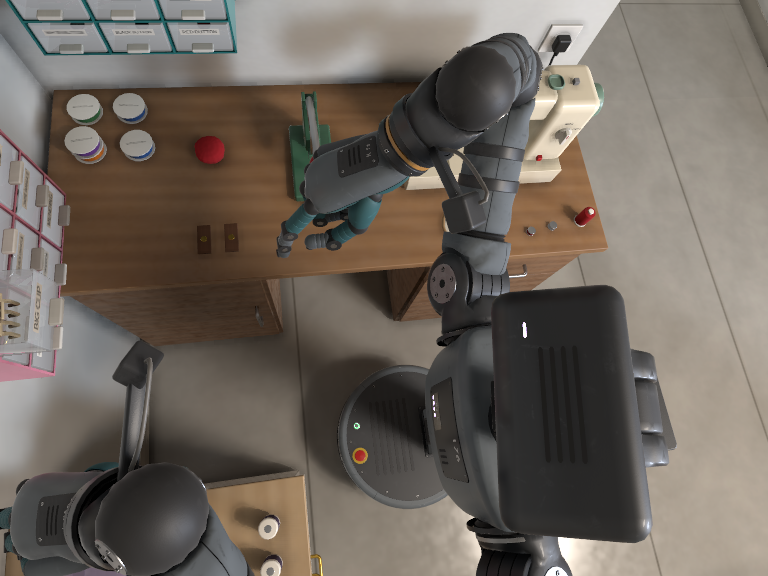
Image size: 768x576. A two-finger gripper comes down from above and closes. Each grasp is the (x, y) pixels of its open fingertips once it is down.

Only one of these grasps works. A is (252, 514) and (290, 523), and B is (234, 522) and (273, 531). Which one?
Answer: A

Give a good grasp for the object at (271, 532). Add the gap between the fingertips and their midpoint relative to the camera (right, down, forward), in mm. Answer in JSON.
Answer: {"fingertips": [[257, 517], [281, 533]], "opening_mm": 55, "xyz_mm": [-216, 450, 926]}

